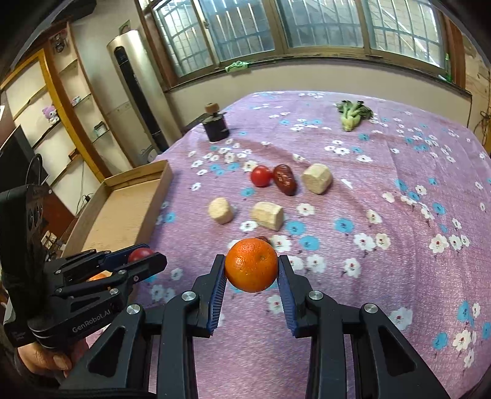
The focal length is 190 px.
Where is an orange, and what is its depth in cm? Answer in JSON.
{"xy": [251, 262], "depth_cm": 10.4}
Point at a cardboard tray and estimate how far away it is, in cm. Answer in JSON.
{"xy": [118, 218], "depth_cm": 30.8}
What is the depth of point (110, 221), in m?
0.307
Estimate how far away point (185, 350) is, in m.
0.048
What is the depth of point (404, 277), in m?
0.132
